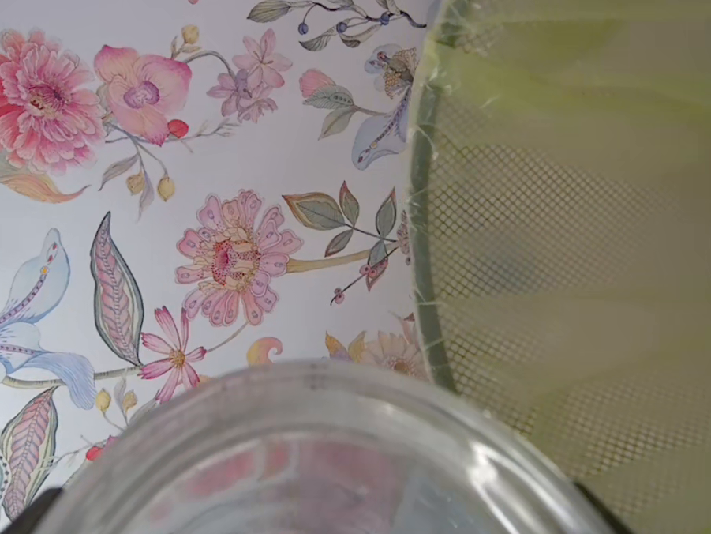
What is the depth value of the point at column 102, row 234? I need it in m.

0.550 metres

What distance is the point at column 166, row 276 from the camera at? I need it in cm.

58.7 centimetres

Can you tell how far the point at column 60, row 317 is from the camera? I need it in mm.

551 millimetres

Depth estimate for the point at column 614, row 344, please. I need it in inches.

9.5 inches

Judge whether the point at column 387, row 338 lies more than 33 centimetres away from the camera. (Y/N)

Y

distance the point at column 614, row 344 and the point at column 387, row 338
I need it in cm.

48.8 centimetres

